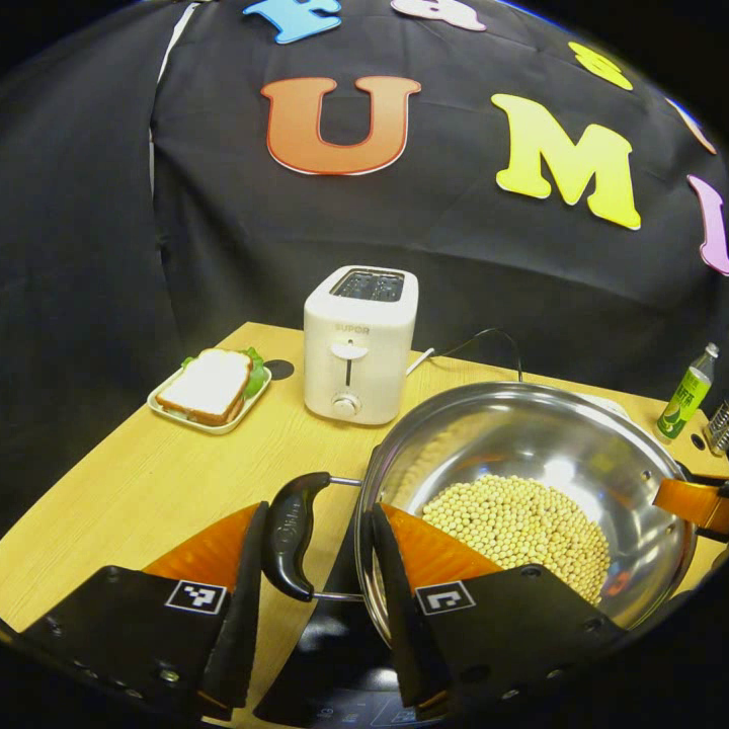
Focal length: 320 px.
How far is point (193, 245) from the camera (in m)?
0.582
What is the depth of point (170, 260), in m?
0.593
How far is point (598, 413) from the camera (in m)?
0.214
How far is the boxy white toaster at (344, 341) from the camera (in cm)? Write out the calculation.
True size ≈ 10.7 cm
Endpoints: (304, 336), (409, 351)
Apparent size = √((409 - 304)² + (351 - 336)²) = 106 px
Distance from the camera = focal length · true size / apparent size = 320 · 10.7 / 106 = 32.3 cm
